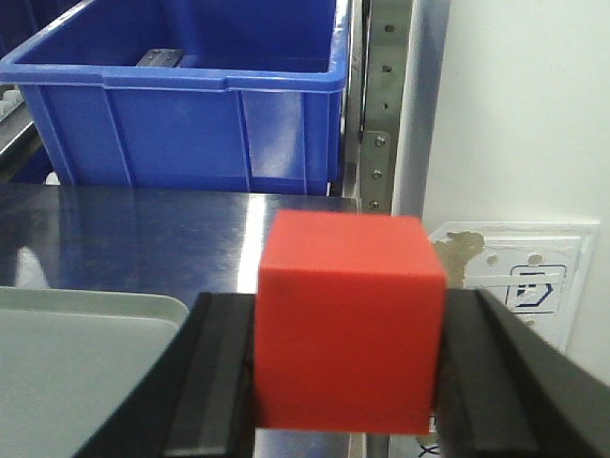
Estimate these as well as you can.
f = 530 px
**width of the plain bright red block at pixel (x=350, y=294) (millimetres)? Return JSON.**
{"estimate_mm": 32}

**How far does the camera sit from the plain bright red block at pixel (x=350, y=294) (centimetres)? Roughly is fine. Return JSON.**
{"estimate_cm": 9}

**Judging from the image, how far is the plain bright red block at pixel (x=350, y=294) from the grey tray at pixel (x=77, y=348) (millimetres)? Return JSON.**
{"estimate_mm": 358}

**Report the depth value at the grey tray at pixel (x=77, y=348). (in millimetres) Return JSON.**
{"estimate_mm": 377}

